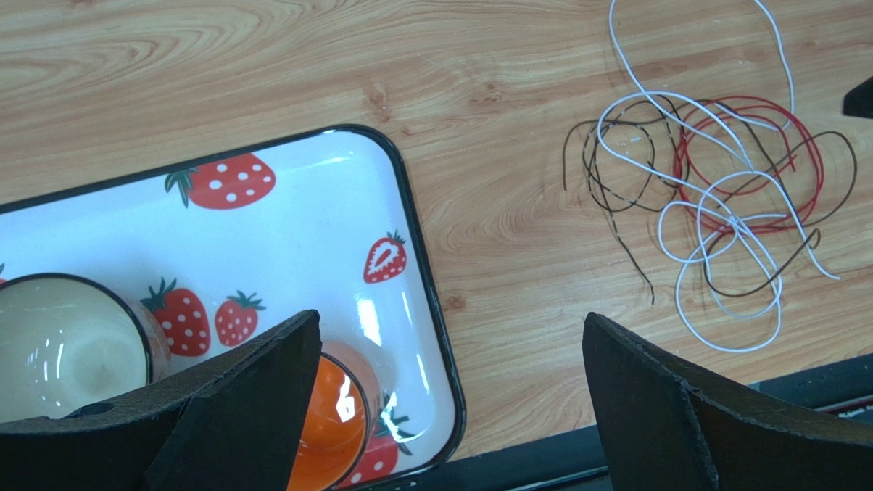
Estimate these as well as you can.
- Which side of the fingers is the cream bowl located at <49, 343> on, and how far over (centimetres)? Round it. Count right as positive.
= -28
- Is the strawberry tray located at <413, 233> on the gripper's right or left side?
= left
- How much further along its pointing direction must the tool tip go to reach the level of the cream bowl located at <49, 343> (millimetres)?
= 81
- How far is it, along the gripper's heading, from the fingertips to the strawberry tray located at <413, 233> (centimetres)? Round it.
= 16
